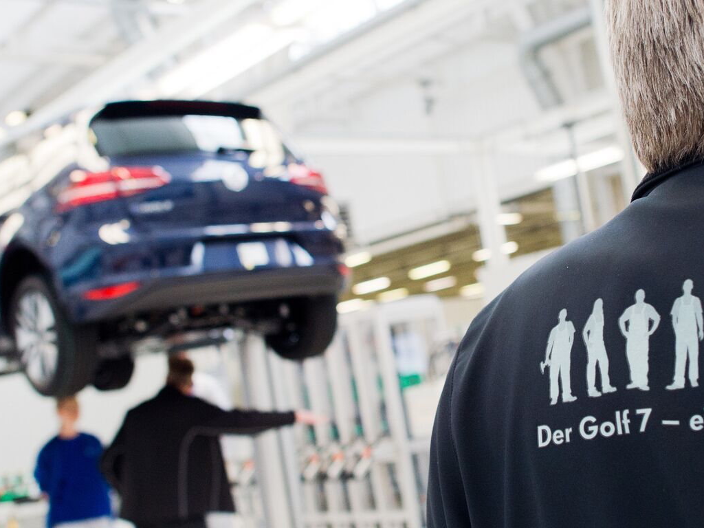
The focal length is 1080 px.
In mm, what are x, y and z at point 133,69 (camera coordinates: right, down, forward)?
(-1298, -1160, 6491)

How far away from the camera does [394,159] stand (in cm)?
1925

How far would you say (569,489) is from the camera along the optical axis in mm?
1045

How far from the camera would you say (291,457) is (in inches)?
265

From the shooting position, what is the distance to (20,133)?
5.35m

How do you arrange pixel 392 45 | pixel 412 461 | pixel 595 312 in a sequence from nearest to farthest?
1. pixel 595 312
2. pixel 392 45
3. pixel 412 461

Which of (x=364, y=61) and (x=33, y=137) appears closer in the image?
(x=33, y=137)

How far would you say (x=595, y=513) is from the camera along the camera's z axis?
1.02 meters

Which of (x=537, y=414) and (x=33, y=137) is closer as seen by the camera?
(x=537, y=414)

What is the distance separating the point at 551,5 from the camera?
15466 mm

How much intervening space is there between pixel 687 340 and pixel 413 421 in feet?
19.5

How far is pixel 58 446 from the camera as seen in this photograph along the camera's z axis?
6.91m

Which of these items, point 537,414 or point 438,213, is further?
point 438,213

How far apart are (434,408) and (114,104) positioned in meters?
2.74

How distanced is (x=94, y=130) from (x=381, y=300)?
22.3 metres

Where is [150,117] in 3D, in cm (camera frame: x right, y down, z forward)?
(-89, -65, 485)

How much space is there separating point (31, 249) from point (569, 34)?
10.1m

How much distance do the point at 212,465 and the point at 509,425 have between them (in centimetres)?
499

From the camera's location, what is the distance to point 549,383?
42.8 inches

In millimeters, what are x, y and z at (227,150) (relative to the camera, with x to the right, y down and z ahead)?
(-554, -506, 4841)

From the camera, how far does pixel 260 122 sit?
5.09m

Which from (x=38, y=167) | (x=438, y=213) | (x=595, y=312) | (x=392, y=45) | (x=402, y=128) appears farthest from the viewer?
(x=402, y=128)

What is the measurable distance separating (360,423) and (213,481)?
1814 mm
